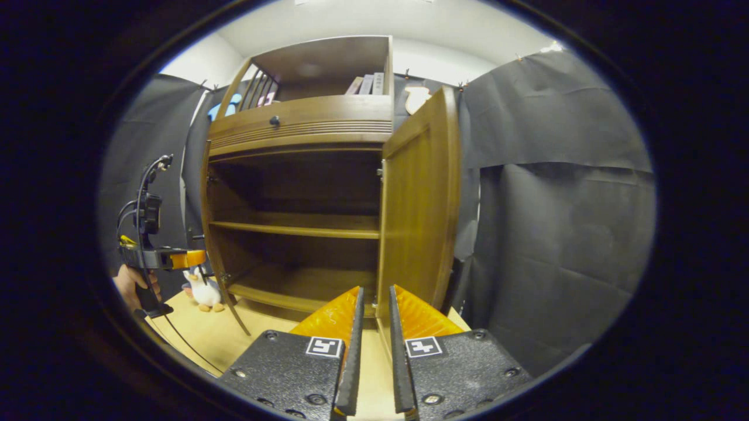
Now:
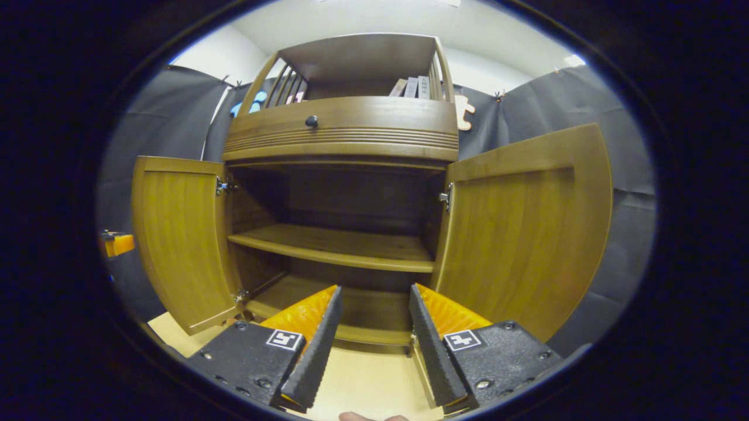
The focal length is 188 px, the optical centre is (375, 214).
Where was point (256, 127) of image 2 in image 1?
[231, 128]
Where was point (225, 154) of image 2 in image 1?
[205, 152]
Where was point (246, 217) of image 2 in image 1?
[226, 206]
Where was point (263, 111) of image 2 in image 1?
[237, 114]
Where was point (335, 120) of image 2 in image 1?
[294, 118]
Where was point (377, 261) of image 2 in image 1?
[332, 231]
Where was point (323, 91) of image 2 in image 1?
[291, 91]
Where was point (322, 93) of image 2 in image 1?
[291, 92]
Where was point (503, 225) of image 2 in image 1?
[408, 182]
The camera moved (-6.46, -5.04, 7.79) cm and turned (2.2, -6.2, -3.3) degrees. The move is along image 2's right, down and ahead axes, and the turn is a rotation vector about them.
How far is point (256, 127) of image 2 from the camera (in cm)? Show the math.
In image 1: (231, 128)
Lens distortion: too large to triangulate
Estimated depth ≈ 34.1 cm
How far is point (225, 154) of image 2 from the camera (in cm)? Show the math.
In image 1: (205, 152)
Lens distortion: too large to triangulate
Estimated depth ≈ 34.8 cm
